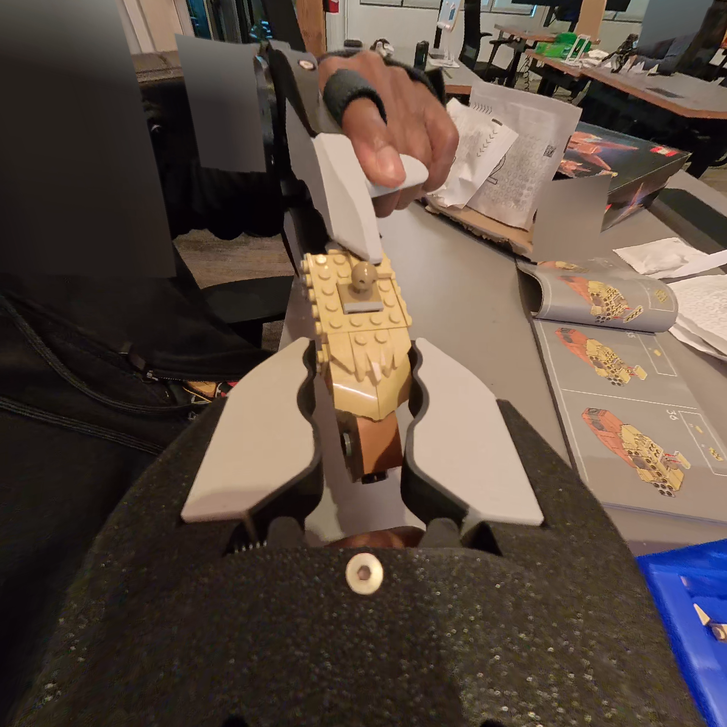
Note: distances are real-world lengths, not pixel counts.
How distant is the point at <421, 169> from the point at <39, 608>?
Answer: 10.6 inches
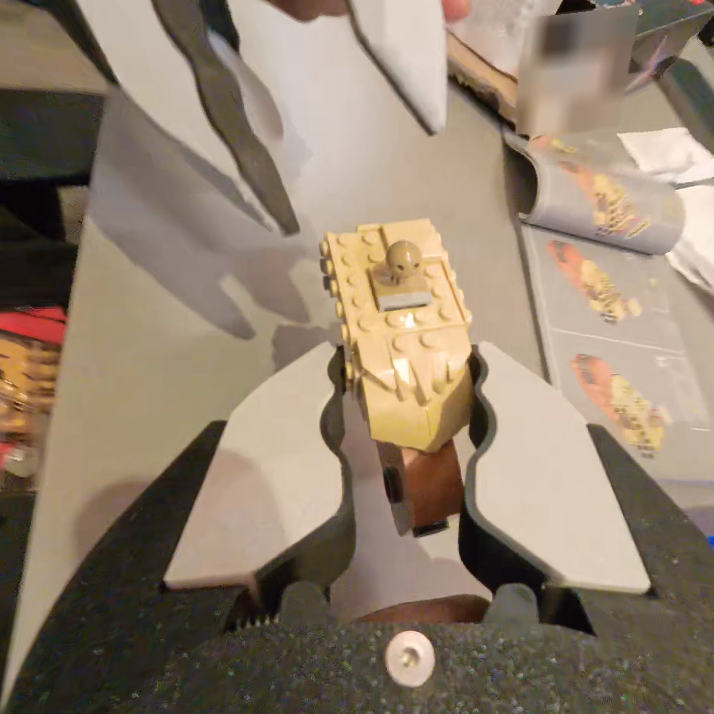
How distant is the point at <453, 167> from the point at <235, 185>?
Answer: 9.5 inches
